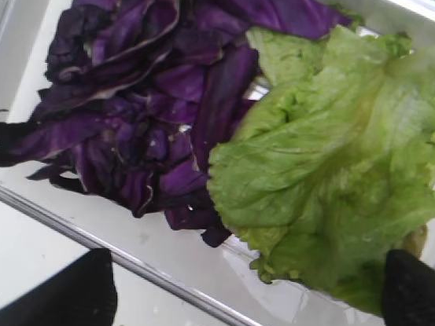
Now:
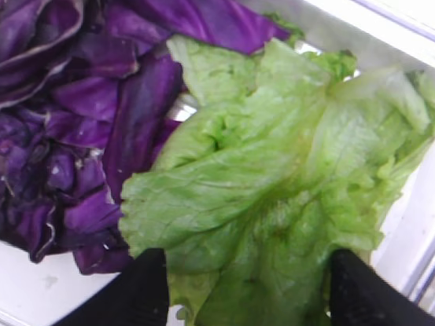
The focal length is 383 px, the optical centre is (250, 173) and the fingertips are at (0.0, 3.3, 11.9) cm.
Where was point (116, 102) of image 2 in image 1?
[203, 85]
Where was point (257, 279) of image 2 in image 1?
[321, 233]
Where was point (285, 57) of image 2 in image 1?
[348, 40]
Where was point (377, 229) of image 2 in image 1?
[432, 187]
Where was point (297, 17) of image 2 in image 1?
[358, 5]
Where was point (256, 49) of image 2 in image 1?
[322, 34]
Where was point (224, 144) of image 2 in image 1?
[294, 117]
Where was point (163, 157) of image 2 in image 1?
[241, 130]
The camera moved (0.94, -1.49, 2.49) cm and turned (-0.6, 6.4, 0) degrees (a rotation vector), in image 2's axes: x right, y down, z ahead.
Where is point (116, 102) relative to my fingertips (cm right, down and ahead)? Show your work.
Match in image 1: (203, 85)
Lens distortion: small
With the camera's turn undone = (203, 85) rotated by (0.6, -6.4, 0) degrees = (159, 79)
Parallax in x = 159 - 116 = 43 px
Pixels from centre = 159 - 250 = -91 px
Depth = (focal length × move right - pixels from centre × move ahead) / parallax = (383 × 0.94 - (-91) × 2.49) / 43 = (360.02 - (-226.59)) / 43 = 586.61 / 43 = 13.6 cm
Right of the camera = (x - centre x) × depth / focal length = (116 - 250) × 13.6 / 383 = -4.8 cm
Down from the camera = (y - centre y) × depth / focal length = (102 - 173) × 13.6 / 383 = -2.5 cm
From the fingertips = (right, down, depth) - fingertips = (-4.8, -2.5, 13.6) - (0.0, 3.3, 11.9) = (-4.8, -5.8, 1.7) cm
Is that point where the fingertips would close? no
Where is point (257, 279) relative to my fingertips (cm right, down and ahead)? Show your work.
Match in image 1: (321, 233)
Lens distortion: small
With the camera's turn undone = (321, 233) rotated by (0.6, -6.4, 0) degrees = (277, 228)
Parallax in y = 228 - 279 = -51 px
Pixels from centre = 228 - 173 = 55 px
Depth = (focal length × move down - pixels from centre × move ahead) / parallax = (383 × (-1.49) - 55 × 2.49) / (-51) = (-570.67 - 136.95) / (-51) = -707.62 / (-51) = 13.9 cm
Right of the camera = (x - centre x) × depth / focal length = (257 - 250) × 13.9 / 383 = 0.3 cm
Down from the camera = (y - centre y) × depth / focal length = (279 - 173) × 13.9 / 383 = 3.8 cm
From the fingertips = (right, down, depth) - fingertips = (0.3, 3.8, 13.9) - (0.0, 3.3, 11.9) = (0.3, 0.5, 2.0) cm
Is that point where the fingertips would close? no
